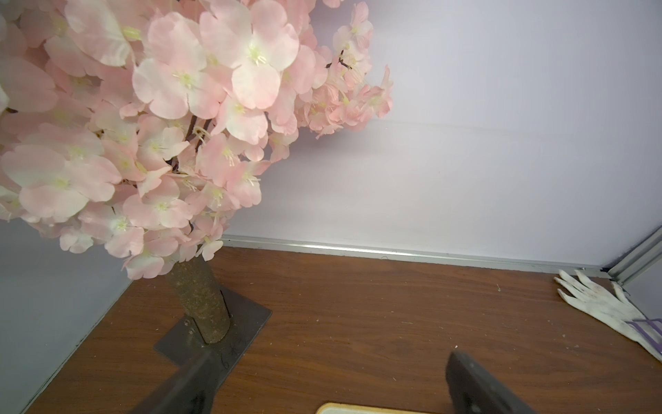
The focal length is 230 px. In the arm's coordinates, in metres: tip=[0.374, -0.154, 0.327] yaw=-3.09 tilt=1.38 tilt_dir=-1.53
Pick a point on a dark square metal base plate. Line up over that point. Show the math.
Dark square metal base plate: pixel (182, 342)
Spot straight below the gripper: below the picture
Gap right in the picture ≈ -0.227 m
Gap up in the picture ≈ 0.142 m
Picture right, in the arm's axes = (cos(yaw), sin(yaw)) = (cos(-3.09), sin(-3.09)) = (-0.999, -0.052)
Picture up, in the arm's axes = (-sin(yaw), cos(yaw)) = (0.052, -0.999)
Move = gap right · picture right + gap up · picture up = -0.227 · (-0.999, -0.052) + 0.142 · (0.052, -0.999) = (0.234, -0.130) m
New position = tip + move = (0.374, -0.154) + (0.234, -0.130) = (0.608, -0.284) m
Distance to move = √(0.234² + (-0.130)²) = 0.268 m
Lined up before the move (within 0.02 m)? 0.268 ≥ 0.02, so no
